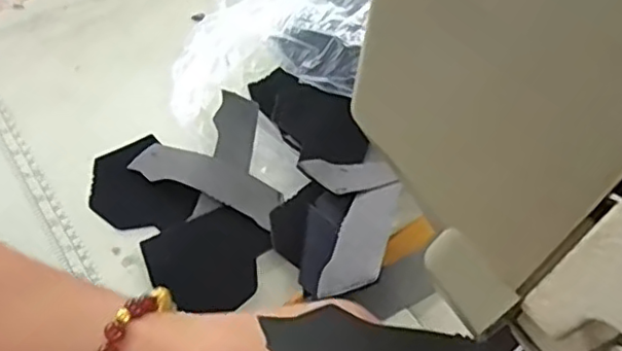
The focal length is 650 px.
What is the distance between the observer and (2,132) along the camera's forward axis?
507 mm

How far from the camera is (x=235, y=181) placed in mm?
512

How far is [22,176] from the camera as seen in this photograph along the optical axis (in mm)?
485

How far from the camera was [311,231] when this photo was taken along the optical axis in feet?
1.585

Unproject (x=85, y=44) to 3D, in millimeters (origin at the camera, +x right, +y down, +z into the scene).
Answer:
(-212, -121, 582)

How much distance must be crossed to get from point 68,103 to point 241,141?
0.509 ft

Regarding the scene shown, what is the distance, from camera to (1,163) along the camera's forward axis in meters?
0.497

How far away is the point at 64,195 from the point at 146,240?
3.06 inches

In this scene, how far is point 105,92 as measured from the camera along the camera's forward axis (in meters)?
0.551

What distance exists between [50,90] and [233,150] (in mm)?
172

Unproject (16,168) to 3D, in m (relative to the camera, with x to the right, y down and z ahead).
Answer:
(-0.237, -0.006, 0.493)

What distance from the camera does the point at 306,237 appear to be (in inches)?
18.82

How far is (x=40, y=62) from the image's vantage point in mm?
557

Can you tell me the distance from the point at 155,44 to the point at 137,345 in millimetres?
399

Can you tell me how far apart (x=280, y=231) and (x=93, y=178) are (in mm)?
155

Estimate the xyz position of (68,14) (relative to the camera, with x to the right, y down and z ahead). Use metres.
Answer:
(-0.235, -0.153, 0.598)

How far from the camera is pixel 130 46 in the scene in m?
0.577
